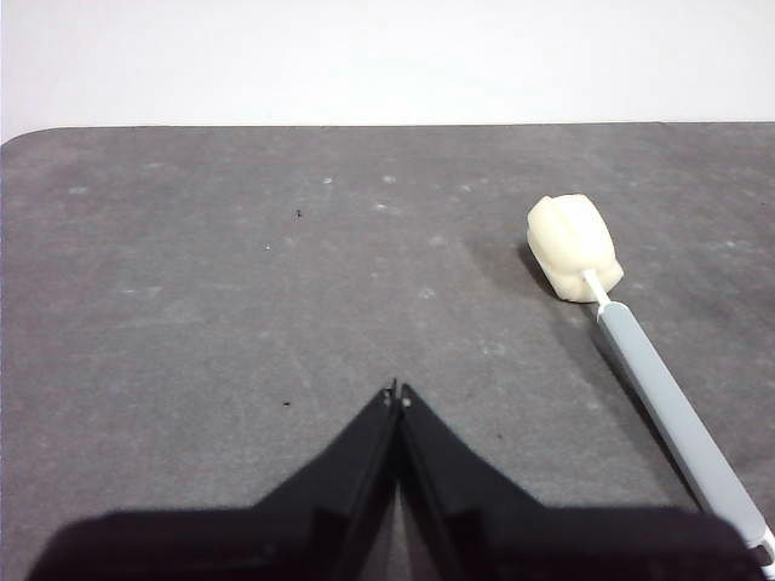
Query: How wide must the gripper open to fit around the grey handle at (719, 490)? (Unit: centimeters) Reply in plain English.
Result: The width of the grey handle at (719, 490) is 2.0cm.
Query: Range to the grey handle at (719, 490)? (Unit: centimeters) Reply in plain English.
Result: The grey handle at (719, 490) is at a depth of 24.2cm.
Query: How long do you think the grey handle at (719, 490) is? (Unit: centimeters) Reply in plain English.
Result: The longest side of the grey handle at (719, 490) is approximately 14.5cm.
